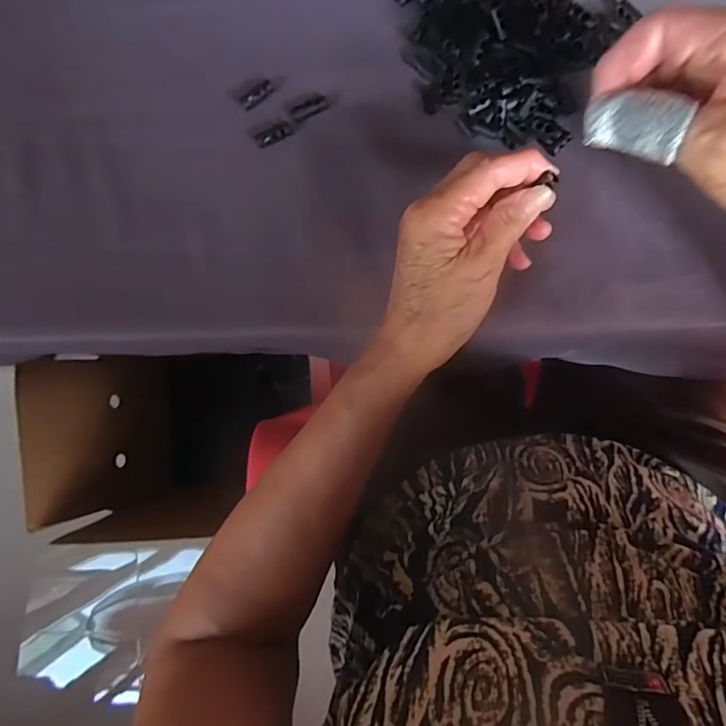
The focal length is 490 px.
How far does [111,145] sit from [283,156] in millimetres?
126

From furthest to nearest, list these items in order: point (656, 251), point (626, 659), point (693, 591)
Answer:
point (656, 251)
point (693, 591)
point (626, 659)

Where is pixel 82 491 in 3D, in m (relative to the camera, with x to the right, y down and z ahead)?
(-0.396, 0.185, 0.741)

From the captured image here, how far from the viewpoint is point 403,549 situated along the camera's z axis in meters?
0.32

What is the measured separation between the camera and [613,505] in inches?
11.13

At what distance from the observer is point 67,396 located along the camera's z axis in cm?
72.9

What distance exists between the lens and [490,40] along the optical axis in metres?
0.30

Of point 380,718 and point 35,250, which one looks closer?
point 380,718

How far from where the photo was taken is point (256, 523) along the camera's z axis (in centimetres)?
29.9

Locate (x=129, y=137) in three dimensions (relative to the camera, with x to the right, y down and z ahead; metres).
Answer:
(-0.160, -0.156, 0.360)

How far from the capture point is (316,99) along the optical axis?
33.5cm

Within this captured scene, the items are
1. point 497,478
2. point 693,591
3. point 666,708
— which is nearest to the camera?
point 666,708

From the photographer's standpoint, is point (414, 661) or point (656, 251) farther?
point (656, 251)

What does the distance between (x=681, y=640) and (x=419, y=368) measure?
0.588ft

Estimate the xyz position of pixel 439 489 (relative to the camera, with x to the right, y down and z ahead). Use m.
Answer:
(0.056, 0.090, 0.342)

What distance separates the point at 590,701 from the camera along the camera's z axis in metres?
0.19

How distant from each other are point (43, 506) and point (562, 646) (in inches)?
27.26

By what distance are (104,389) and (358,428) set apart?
2.095 feet

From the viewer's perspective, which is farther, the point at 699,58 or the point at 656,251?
the point at 656,251

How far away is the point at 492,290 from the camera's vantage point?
0.26m

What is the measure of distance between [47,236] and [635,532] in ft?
1.54

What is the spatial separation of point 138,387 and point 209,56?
1.995ft

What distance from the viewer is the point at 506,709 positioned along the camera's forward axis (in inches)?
7.49
